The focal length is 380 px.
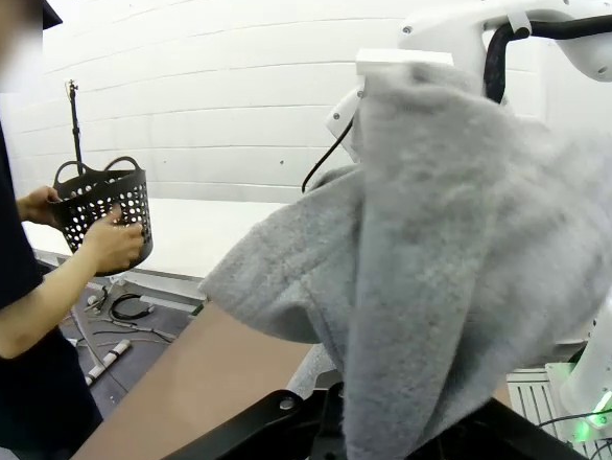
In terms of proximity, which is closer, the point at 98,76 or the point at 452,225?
the point at 452,225

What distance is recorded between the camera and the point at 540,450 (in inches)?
2.53

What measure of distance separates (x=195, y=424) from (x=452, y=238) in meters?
0.52

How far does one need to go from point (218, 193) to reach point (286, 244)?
1875 mm

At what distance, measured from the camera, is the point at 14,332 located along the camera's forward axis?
0.38 meters

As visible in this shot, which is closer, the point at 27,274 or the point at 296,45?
the point at 27,274

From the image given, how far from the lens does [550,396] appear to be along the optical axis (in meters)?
0.61

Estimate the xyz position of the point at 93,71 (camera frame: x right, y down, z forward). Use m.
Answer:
(-1.259, -0.929, 1.848)

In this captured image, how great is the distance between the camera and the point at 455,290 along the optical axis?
2.70 inches

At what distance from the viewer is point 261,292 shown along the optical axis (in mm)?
88

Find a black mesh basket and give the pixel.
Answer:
(106, 209)

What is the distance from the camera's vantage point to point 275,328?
0.297ft

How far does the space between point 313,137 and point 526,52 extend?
3.498ft

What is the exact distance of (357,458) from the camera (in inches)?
2.93

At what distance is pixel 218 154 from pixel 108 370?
1.24 metres

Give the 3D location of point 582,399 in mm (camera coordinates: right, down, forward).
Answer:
(531, 330, 535)

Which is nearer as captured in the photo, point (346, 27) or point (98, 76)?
point (346, 27)

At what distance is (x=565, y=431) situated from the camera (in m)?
0.53

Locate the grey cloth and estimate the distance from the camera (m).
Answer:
(470, 254), 0.069 m
